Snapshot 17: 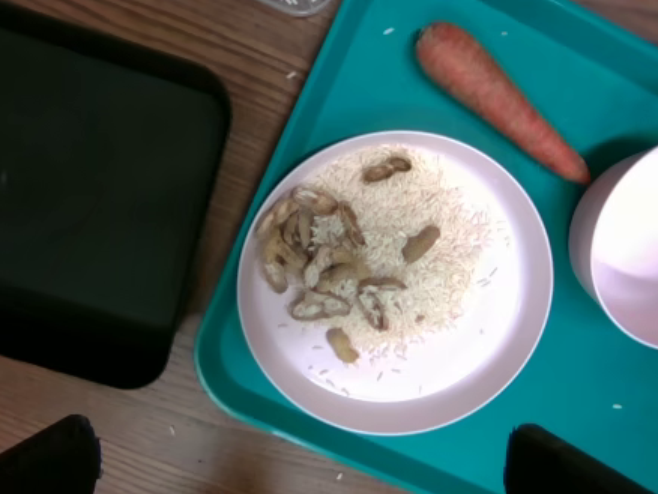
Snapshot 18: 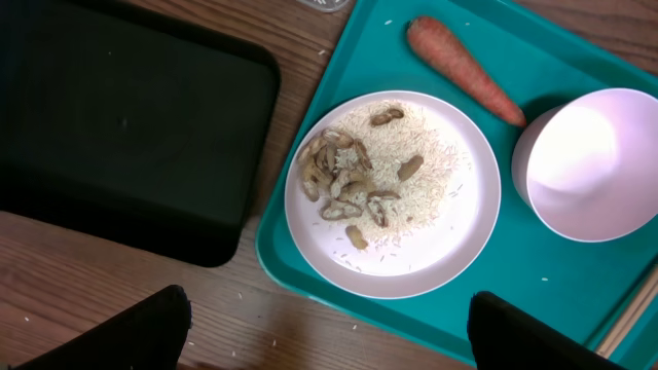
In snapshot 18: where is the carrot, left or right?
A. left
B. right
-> B. right
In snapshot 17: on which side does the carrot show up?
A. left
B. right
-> B. right
